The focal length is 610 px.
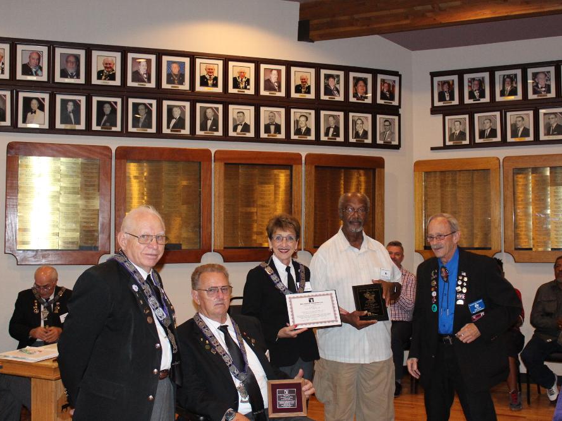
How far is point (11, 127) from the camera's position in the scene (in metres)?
5.49

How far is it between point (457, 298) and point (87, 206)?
3.57 metres

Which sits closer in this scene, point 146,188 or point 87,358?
point 87,358

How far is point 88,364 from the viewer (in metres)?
2.46

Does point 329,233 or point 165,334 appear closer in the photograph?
point 165,334

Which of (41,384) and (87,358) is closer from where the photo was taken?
(87,358)

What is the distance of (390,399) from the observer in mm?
3505

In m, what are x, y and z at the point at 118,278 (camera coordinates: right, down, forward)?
(-0.66, 0.28, 2.49)

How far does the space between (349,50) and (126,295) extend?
15.7 ft

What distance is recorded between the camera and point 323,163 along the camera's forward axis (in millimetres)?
6329

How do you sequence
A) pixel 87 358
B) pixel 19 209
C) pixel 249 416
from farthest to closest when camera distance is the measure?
pixel 19 209 > pixel 249 416 > pixel 87 358

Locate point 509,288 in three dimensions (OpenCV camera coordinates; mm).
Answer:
(1313, 450, 3470)

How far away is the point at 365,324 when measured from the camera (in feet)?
11.1

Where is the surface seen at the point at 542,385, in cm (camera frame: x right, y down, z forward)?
(251, 168, 579)

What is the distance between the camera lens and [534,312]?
6.08 metres

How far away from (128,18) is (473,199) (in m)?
4.02

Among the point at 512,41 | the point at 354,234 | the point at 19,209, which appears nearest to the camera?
the point at 354,234

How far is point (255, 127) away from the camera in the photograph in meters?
6.15

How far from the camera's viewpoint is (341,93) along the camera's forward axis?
6.49m

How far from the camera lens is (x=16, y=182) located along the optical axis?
5.46 metres

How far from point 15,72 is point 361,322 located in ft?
13.2

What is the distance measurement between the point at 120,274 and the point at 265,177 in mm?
3720

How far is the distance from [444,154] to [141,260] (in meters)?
4.94
